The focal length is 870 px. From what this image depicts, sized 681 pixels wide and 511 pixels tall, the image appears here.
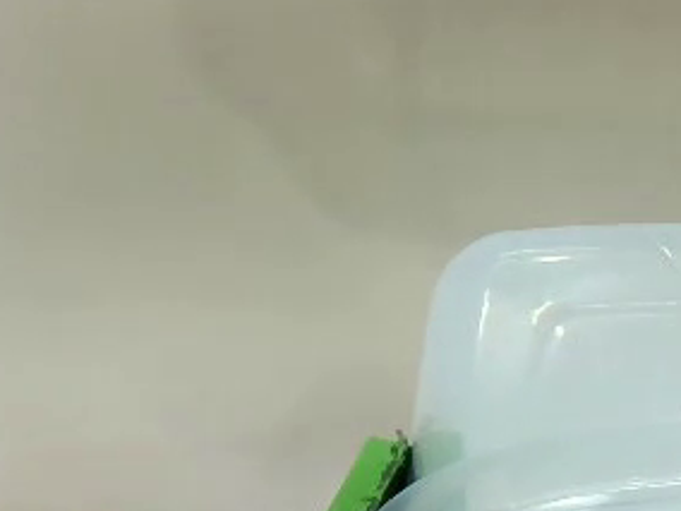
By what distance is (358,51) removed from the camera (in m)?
0.299

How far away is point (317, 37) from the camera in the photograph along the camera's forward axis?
29.7 centimetres

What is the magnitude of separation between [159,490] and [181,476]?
0.69 inches

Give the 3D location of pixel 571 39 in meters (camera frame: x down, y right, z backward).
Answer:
(-0.076, 0.081, -0.292)

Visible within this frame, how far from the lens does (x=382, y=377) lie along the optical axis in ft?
1.245

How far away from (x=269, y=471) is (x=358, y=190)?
162 millimetres

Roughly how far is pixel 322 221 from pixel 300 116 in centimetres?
4.5

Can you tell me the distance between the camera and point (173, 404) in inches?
15.51

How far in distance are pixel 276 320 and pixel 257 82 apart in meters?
0.106

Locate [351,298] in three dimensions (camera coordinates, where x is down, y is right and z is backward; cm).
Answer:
(1.8, 0.4, -35.7)

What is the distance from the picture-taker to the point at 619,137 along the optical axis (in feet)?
1.020

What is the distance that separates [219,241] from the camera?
1.133 ft

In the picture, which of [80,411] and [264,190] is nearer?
[264,190]

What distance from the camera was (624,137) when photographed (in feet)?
1.020

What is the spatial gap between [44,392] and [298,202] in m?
0.164

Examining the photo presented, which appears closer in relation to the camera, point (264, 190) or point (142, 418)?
point (264, 190)

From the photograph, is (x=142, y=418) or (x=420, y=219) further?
(x=142, y=418)

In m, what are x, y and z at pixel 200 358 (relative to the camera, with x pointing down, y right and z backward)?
(0.045, -0.062, -0.379)

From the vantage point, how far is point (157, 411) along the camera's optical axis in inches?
15.63

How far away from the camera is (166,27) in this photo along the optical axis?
0.976 feet

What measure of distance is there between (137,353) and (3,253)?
0.075m
